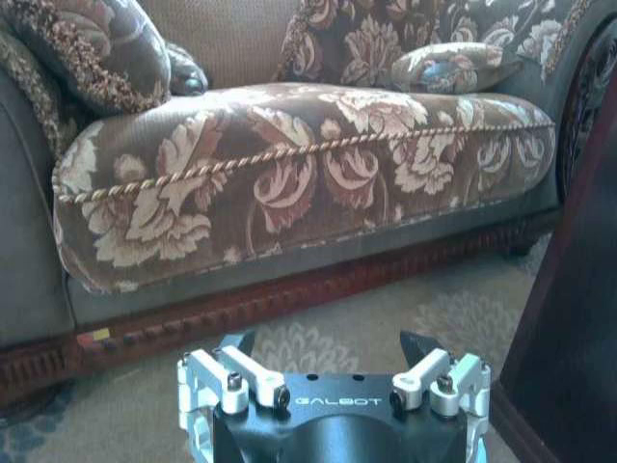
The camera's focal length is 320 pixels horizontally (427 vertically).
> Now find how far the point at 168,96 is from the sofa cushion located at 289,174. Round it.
33 cm
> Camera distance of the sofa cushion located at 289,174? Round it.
63 cm
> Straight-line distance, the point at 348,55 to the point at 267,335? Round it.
85 cm
